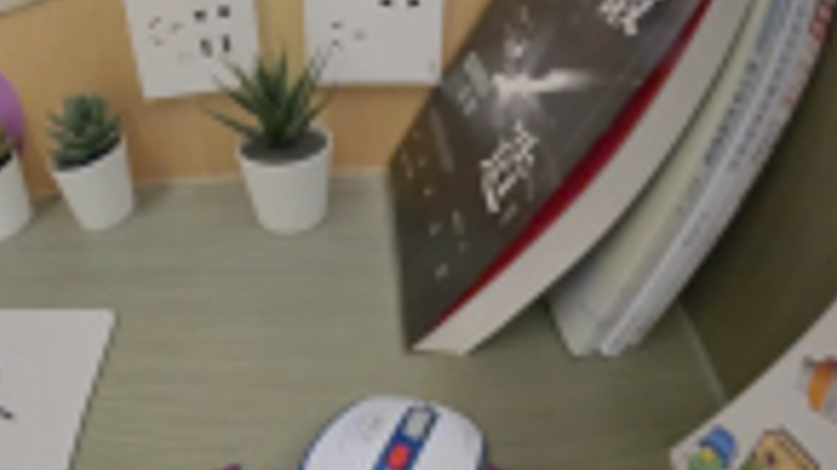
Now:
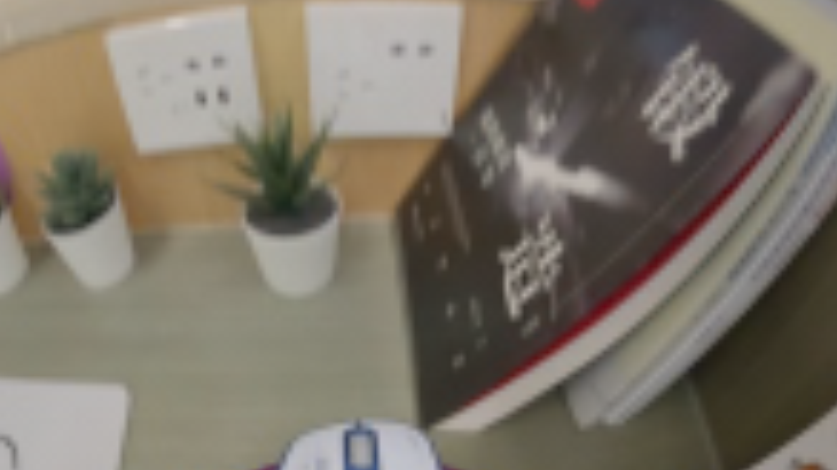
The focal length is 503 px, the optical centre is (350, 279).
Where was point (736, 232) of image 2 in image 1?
[704, 111]
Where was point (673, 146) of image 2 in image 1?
[627, 26]
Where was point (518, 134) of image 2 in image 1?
[497, 65]
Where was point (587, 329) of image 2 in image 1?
[565, 207]
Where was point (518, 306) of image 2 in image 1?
[496, 200]
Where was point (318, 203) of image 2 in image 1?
[310, 139]
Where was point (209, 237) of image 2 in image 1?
[207, 189]
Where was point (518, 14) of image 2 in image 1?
out of view
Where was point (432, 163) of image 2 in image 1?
[422, 112]
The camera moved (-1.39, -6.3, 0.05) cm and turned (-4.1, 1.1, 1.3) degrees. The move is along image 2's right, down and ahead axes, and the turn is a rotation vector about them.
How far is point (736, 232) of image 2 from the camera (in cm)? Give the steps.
Same point in image 1: (704, 111)
Lens distortion: too large to triangulate
Depth by eye ~ 15.2 cm
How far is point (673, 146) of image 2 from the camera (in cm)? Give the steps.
Same point in image 1: (627, 26)
Lens distortion: too large to triangulate
Depth by eye ~ 14.7 cm
